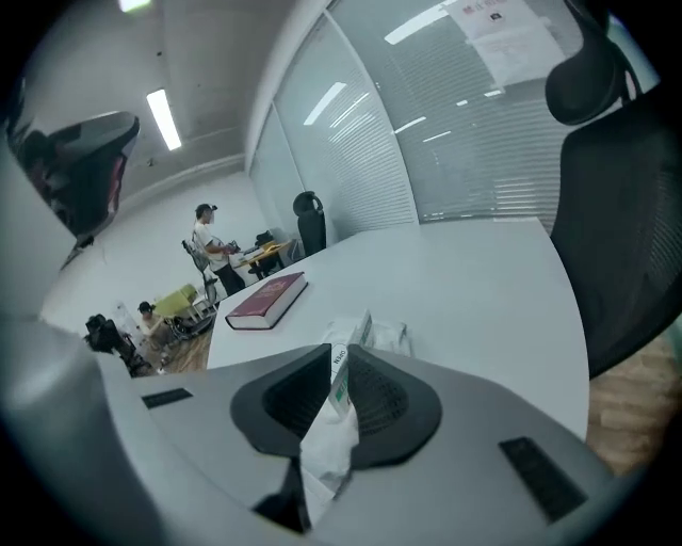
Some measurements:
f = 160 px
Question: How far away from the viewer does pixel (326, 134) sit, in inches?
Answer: ~38.1 in

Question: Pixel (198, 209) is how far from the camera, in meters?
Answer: ~1.609 m

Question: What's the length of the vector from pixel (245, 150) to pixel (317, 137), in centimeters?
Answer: ~249.2 cm

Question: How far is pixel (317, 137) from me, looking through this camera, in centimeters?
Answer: ~104.4 cm

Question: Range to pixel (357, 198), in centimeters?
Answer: ~107.1 cm

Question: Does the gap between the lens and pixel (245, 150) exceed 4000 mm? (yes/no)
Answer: no

